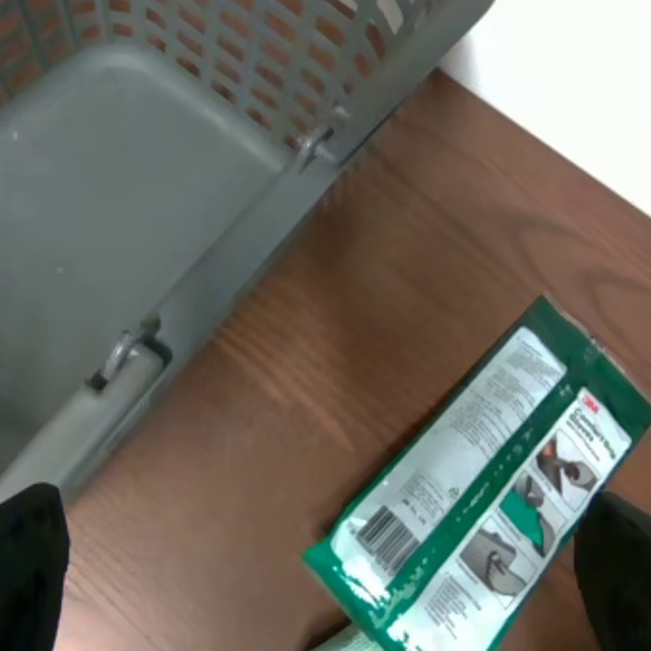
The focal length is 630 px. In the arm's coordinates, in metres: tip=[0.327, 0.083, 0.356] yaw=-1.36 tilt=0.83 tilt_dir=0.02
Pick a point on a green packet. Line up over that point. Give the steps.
Green packet: at (433, 555)
Spot straight below the gripper: (214, 534)
Error right in the picture ≈ 0.146 m
Error up in the picture ≈ -0.012 m
Picture right, in the arm's axes = (cos(yaw), sin(yaw)) = (cos(-1.36), sin(-1.36)) = (0.209, -0.978)
Picture up, in the arm's axes = (-sin(yaw), cos(yaw)) = (0.978, 0.209)
Move = error right × picture right + error up × picture up = 0.146 × (0.209, -0.978) + (-0.012) × (0.978, 0.209) = (0.019, -0.145) m
New position = tip + move = (0.327, 0.083) + (0.019, -0.145) = (0.346, -0.062) m
Distance to move = √(0.019² + (-0.145)²) = 0.146 m
Already lined up (within 0.02 m)? 0.146 ≥ 0.02, so no
